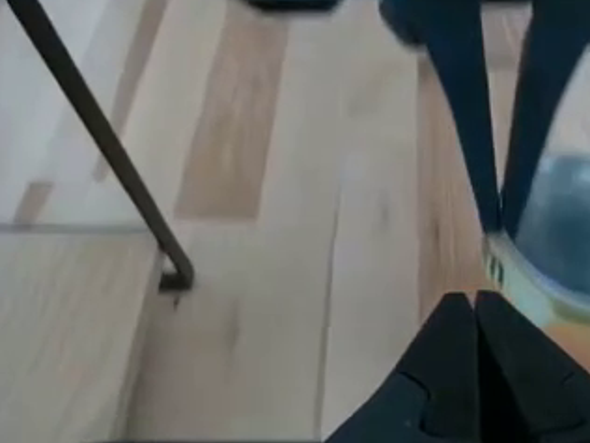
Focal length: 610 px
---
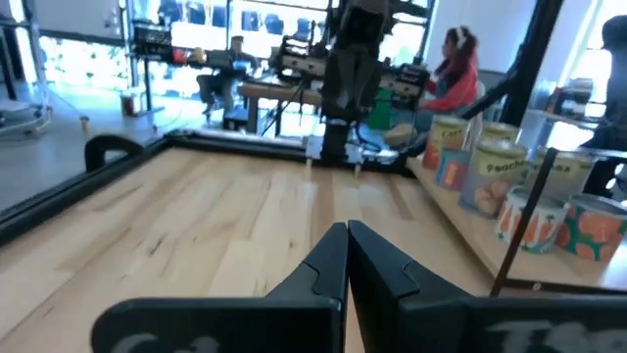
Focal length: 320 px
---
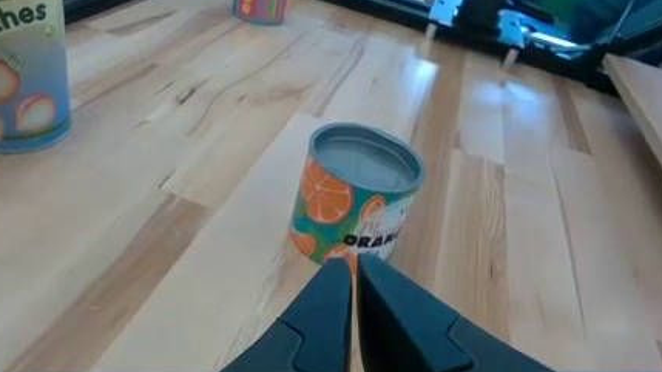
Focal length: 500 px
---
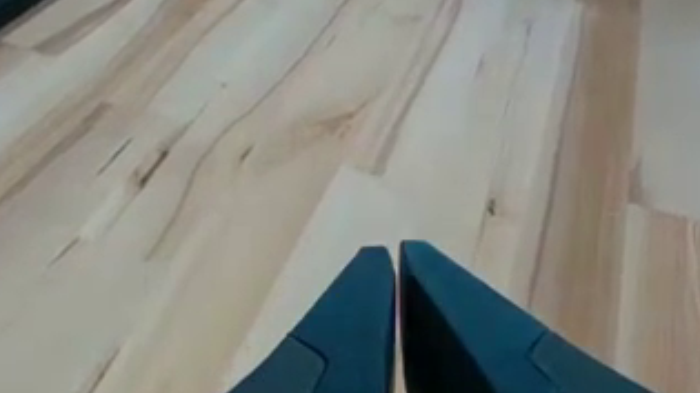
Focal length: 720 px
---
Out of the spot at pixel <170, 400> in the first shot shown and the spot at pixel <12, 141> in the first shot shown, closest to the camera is the spot at pixel <170, 400> in the first shot shown.
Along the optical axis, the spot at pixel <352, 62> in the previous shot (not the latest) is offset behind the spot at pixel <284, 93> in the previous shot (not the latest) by 10 cm.
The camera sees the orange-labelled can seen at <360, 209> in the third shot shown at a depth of 25 cm.
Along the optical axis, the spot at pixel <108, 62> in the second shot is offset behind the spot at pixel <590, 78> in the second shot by 96 cm.
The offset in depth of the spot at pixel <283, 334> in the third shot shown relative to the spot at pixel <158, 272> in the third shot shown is -18 cm.
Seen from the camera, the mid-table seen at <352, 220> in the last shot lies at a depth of 32 cm.
